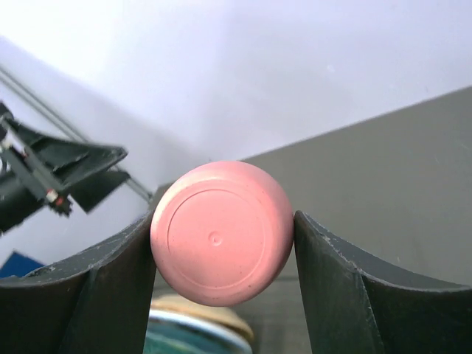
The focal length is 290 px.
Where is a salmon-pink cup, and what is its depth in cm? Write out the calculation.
Position in the image: (222, 228)
Opposite edges: (221, 161), (221, 305)
Apparent span = 305 - 161 = 144 px
Physical span ~ 5.8 cm
Distance from the camera = focal length * physical span / apparent span = 290 * 5.8 / 144 = 11.7 cm
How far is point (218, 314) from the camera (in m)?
0.40
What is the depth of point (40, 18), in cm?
67.7
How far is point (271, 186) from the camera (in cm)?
12.1
